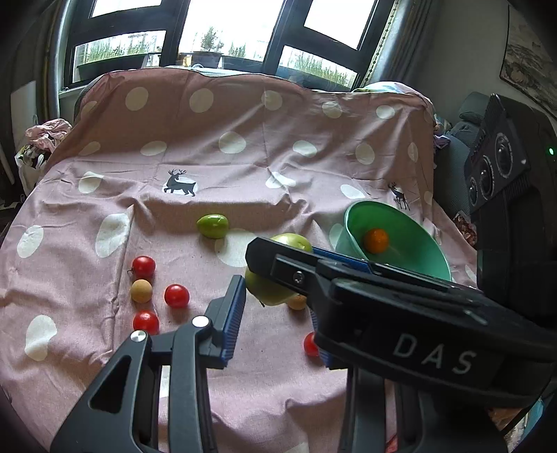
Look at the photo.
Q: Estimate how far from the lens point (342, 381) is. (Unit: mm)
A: 161
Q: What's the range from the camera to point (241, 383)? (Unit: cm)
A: 16.8
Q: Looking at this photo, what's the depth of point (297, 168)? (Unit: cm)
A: 50.5
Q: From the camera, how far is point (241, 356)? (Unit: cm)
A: 19.0
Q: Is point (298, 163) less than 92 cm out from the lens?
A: yes
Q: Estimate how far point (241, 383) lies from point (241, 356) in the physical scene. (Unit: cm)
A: 3.0
